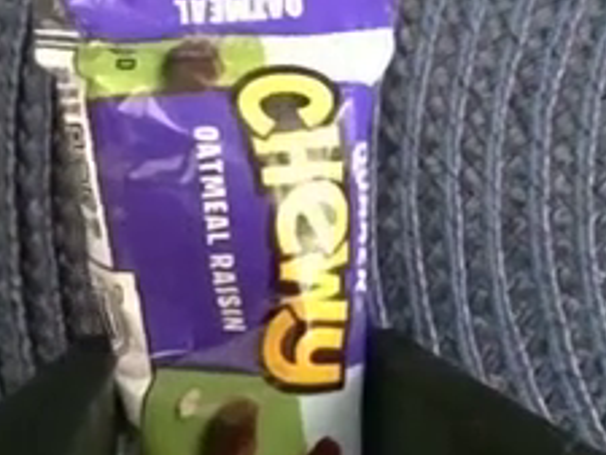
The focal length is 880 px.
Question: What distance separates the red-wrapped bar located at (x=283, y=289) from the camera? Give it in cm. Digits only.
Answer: not in frame

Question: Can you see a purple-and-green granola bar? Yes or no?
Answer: yes

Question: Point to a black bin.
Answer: no black bin visible

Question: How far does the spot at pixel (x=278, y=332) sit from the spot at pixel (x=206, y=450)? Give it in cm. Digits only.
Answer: 1.4

